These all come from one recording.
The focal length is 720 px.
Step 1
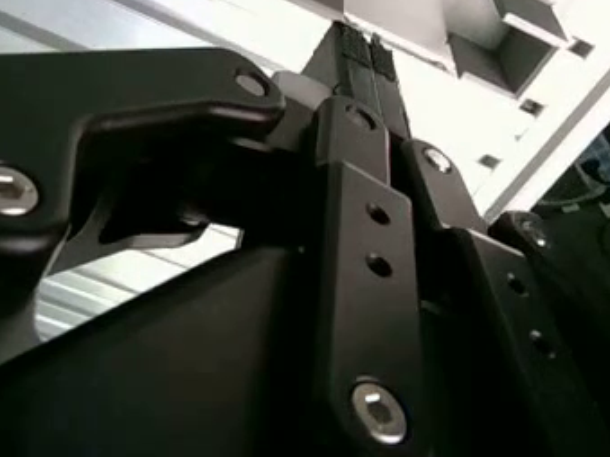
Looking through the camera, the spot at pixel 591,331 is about 11.5 cm away.
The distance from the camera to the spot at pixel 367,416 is 7.0 cm.
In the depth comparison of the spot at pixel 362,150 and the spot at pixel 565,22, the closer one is the spot at pixel 362,150.
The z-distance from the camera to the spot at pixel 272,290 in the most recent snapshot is 8.9 cm.
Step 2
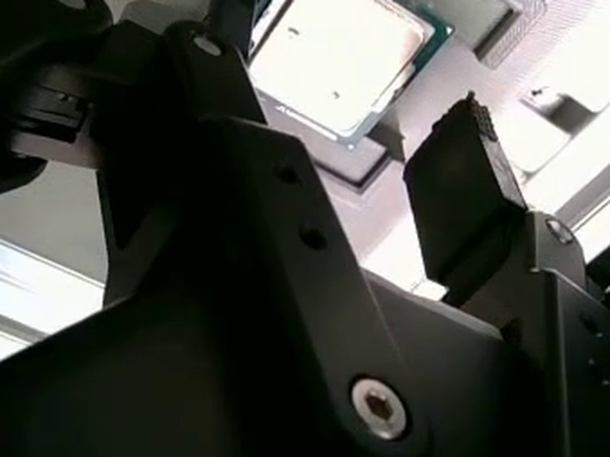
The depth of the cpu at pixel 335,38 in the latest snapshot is 14.8 cm.
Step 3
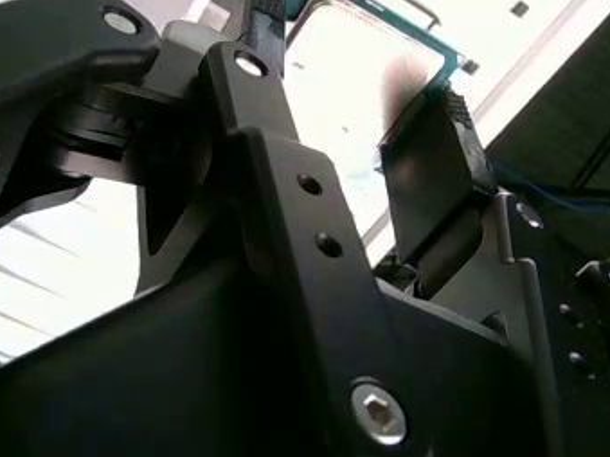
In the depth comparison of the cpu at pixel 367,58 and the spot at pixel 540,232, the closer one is the spot at pixel 540,232.
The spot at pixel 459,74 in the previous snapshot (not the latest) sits 16.8 cm from the camera.
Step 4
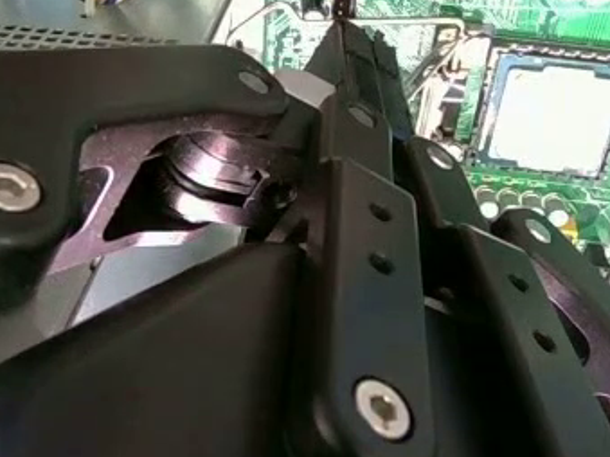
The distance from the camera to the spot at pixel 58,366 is 6.4 cm.
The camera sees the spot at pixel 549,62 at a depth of 19.9 cm.
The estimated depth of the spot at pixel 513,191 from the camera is 23.2 cm.
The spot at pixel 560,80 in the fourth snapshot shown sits 19.9 cm from the camera.
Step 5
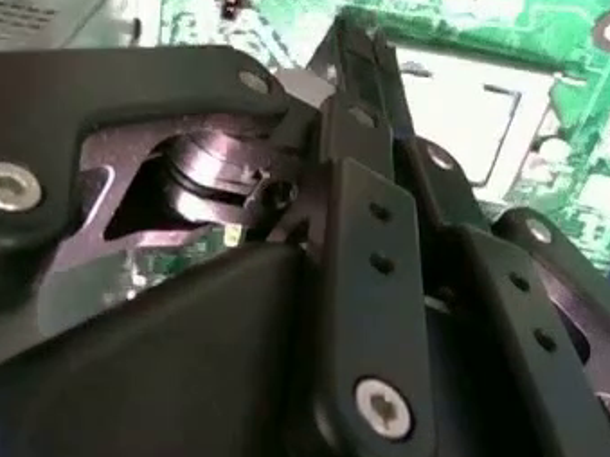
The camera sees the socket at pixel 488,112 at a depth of 20.5 cm.
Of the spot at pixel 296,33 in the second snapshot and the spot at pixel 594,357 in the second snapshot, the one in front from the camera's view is the spot at pixel 594,357 in the second snapshot.
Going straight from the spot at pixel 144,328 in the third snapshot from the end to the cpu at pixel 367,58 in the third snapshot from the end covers 9.1 cm.
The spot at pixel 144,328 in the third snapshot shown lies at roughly 7.2 cm from the camera.
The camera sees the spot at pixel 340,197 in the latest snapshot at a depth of 9.8 cm.
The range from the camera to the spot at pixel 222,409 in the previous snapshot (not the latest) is 7.0 cm.
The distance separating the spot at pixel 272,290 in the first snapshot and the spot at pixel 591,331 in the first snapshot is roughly 5.7 cm.
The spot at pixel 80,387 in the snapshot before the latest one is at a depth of 6.3 cm.
